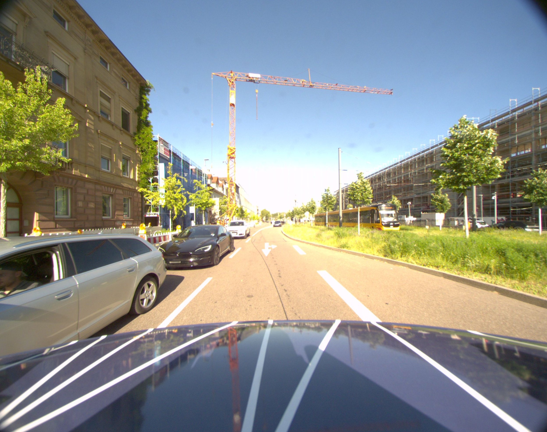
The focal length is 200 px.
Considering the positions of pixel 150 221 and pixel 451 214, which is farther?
pixel 451 214

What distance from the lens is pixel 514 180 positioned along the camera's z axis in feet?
115

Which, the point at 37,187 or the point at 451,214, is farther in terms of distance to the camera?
the point at 451,214

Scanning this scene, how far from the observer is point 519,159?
36005 millimetres

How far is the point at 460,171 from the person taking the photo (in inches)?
318

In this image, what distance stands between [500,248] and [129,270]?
34.3ft

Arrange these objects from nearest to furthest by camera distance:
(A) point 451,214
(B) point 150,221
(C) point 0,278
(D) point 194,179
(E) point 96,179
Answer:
(C) point 0,278 < (E) point 96,179 < (B) point 150,221 < (D) point 194,179 < (A) point 451,214

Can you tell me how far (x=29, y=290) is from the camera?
2303mm

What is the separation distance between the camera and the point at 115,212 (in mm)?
15584

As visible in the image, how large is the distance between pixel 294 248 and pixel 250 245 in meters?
3.59

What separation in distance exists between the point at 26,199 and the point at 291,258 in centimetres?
1389

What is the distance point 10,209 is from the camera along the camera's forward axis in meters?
9.73

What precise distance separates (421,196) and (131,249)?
7405 centimetres

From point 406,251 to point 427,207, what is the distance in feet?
202

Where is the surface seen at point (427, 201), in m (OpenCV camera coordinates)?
(46.18, -4.30, 60.59)

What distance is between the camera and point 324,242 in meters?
11.3

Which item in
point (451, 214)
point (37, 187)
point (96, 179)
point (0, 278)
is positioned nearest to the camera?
point (0, 278)

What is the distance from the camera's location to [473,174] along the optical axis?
7.61 m

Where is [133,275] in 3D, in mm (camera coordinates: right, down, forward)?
(-2282, 981, 3197)

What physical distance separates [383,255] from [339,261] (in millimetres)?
1775

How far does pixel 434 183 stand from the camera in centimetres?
816

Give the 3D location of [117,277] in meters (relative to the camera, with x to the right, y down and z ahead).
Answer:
(-2.34, 0.92, 2.94)
